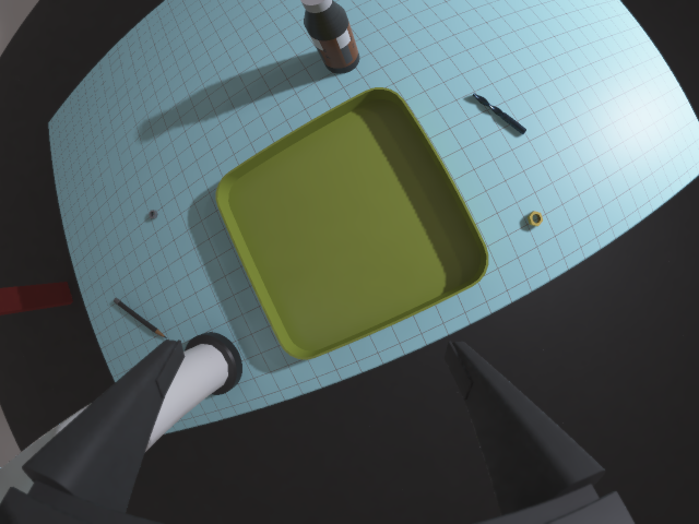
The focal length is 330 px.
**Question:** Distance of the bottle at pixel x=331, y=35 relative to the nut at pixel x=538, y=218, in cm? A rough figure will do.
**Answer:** About 31 centimetres.

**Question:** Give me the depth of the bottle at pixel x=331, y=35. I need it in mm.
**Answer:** About 295 millimetres.

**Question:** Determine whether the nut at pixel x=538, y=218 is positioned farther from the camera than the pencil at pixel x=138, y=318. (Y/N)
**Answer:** N.

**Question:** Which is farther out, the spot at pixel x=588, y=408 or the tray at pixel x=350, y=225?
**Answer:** The spot at pixel x=588, y=408.

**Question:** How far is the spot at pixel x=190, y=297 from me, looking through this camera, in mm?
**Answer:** About 430 millimetres.

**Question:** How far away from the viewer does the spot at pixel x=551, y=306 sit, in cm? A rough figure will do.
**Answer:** About 109 centimetres.

